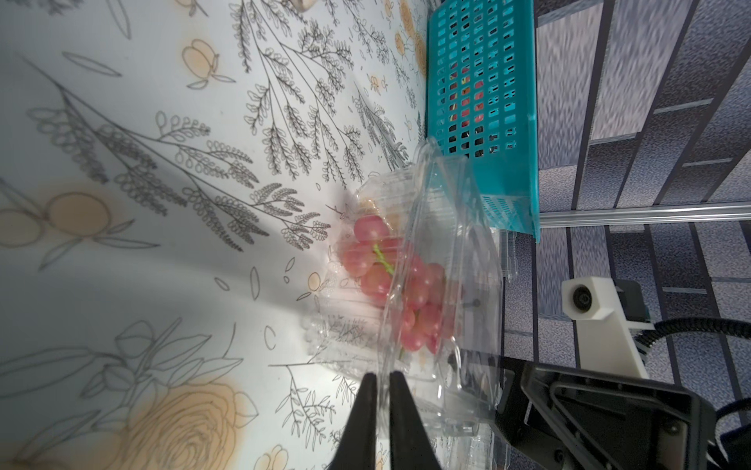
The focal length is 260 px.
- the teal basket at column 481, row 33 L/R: right
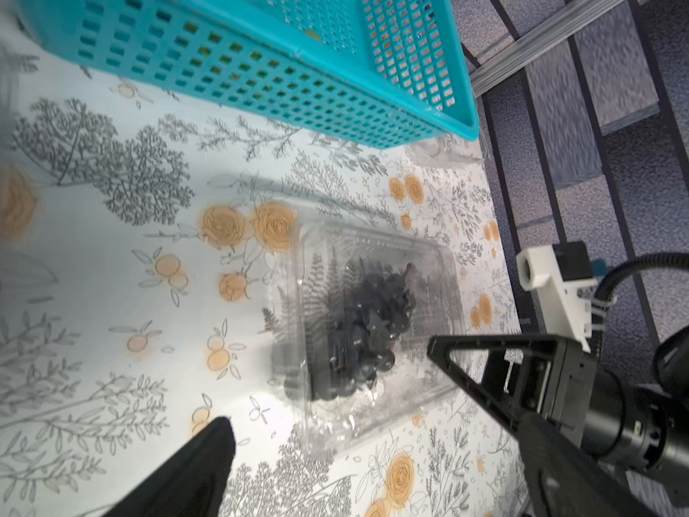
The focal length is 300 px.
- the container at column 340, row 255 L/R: left
